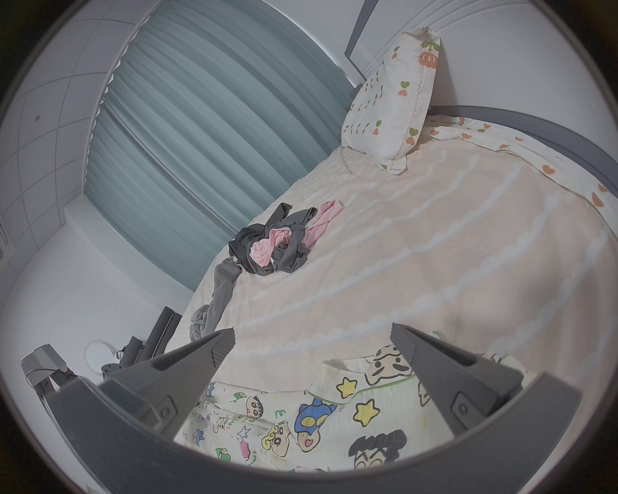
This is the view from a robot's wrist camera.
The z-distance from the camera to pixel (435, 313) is 136 mm.
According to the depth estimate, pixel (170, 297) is 2023 mm from the camera.
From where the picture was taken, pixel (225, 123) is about 1060 mm away.
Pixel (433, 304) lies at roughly 143 mm from the camera.
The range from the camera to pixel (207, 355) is 63 mm.
